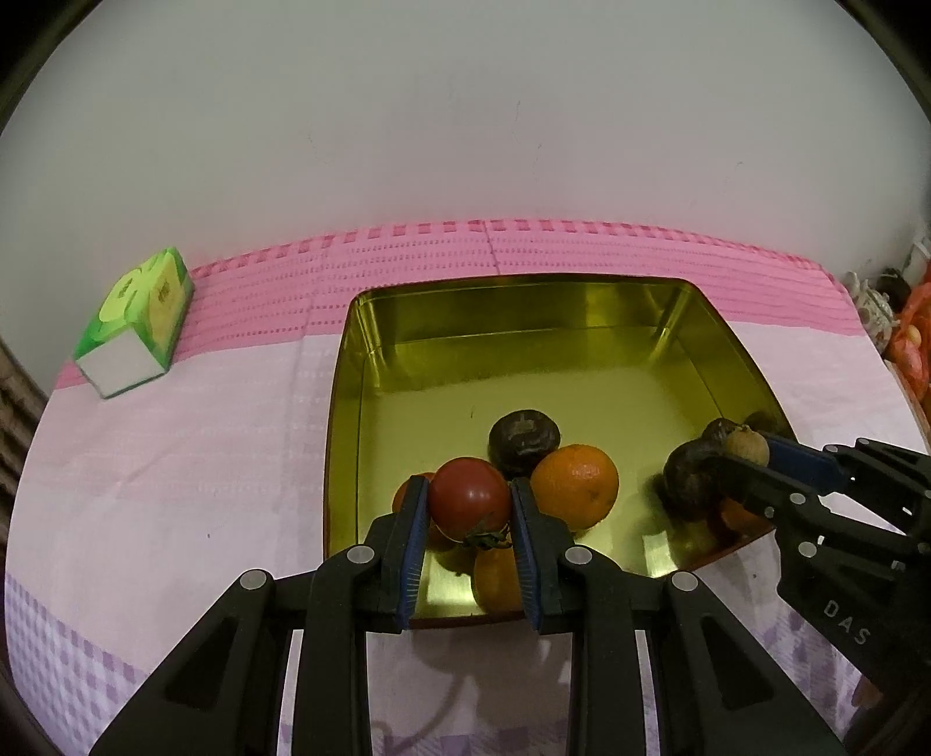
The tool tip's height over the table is 0.045 m.
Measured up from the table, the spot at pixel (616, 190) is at 0.043 m.
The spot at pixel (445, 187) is 0.041 m above the table.
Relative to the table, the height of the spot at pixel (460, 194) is 0.032 m.
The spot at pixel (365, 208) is 0.026 m above the table.
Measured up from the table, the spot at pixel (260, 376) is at 0.000 m.
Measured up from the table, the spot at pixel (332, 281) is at 0.000 m.
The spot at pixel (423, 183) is 0.047 m above the table.
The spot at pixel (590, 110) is 0.132 m above the table.
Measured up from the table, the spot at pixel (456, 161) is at 0.068 m.
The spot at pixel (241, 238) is 0.024 m above the table.
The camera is 0.171 m above the table.
